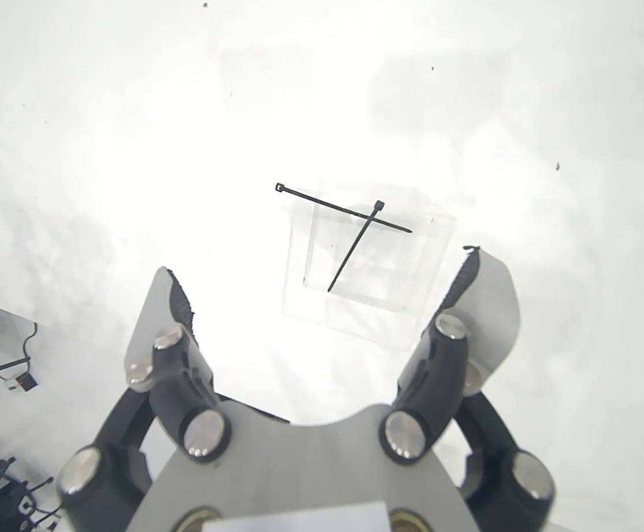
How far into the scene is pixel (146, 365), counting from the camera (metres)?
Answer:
0.075
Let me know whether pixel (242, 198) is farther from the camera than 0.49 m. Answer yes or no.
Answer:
No
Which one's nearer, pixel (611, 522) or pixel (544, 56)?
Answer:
pixel (544, 56)
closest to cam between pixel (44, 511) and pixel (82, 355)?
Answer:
pixel (82, 355)
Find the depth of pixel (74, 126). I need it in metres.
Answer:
0.223
